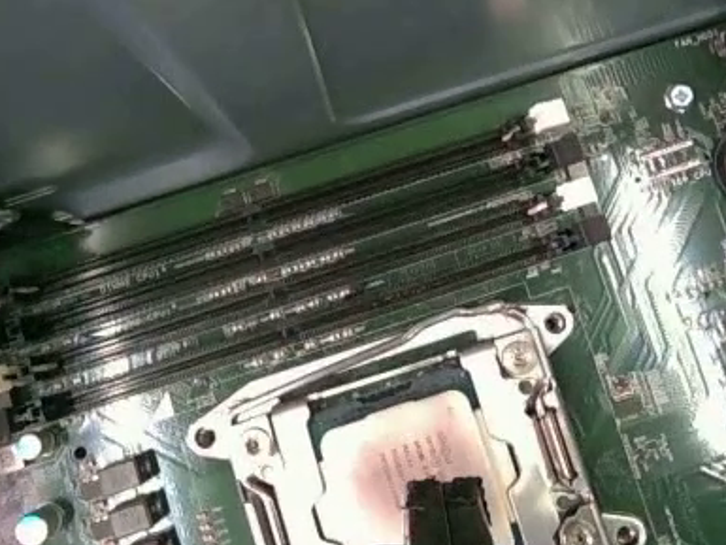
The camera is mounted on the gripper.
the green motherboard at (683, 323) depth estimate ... 19cm
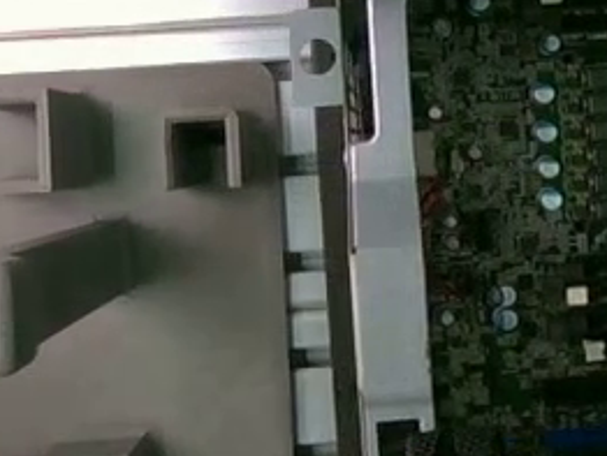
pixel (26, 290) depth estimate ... 26cm
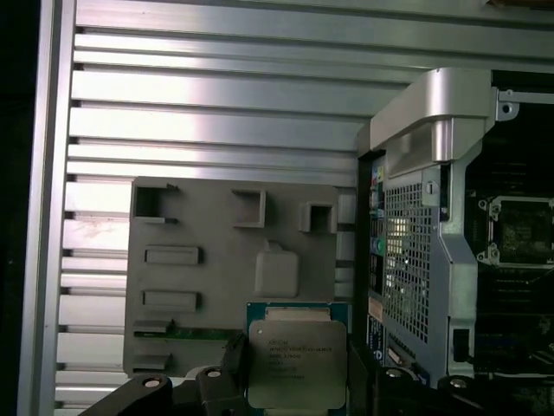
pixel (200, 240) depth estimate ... 36cm
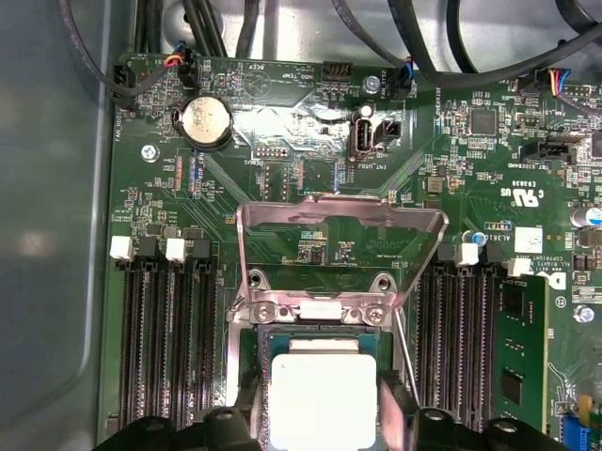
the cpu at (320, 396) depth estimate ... 15cm
